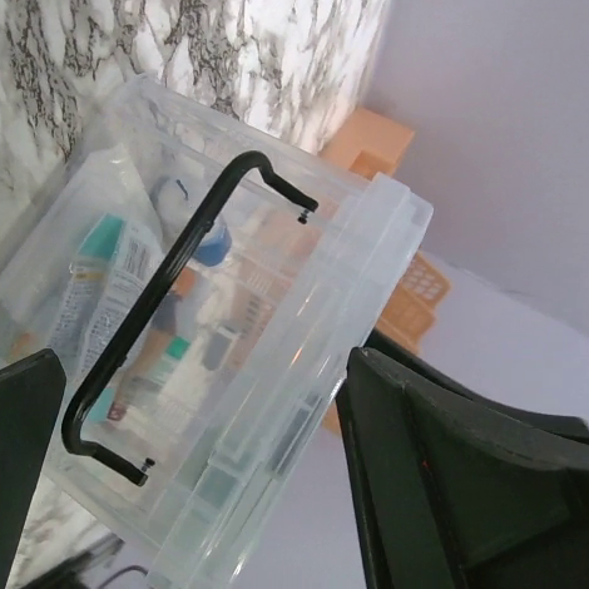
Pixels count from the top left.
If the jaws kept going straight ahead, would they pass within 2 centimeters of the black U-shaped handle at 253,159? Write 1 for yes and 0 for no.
0

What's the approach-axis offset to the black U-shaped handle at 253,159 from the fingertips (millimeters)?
approx. 47 millimeters

